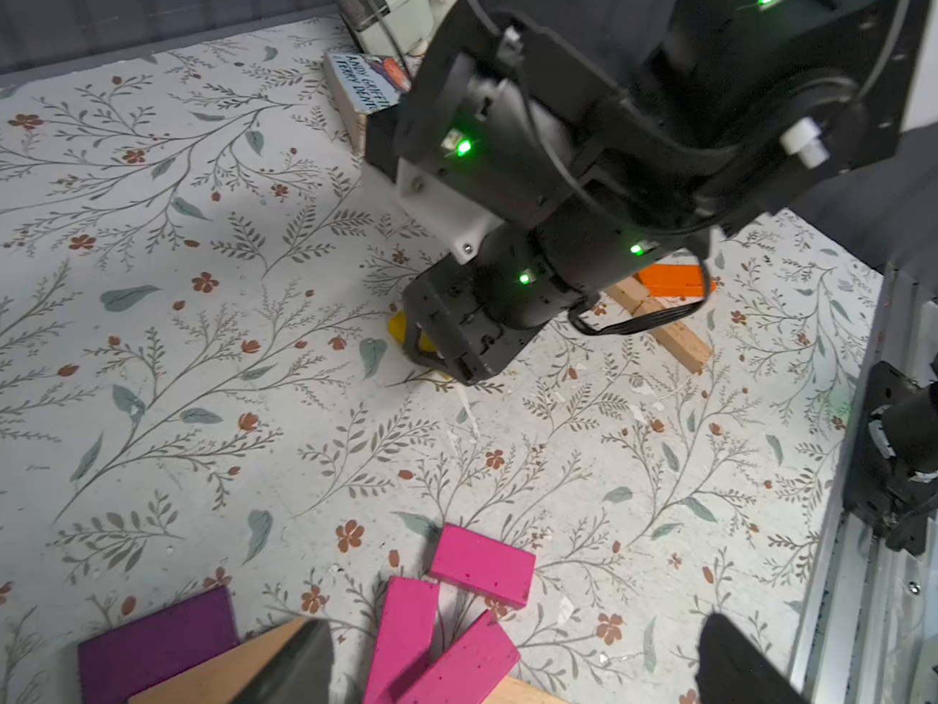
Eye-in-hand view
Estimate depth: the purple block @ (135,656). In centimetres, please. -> 22.1 centimetres
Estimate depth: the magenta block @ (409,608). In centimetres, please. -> 26.2 centimetres
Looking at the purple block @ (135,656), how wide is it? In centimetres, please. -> 2.9 centimetres
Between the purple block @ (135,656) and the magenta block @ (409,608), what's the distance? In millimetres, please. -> 123 millimetres
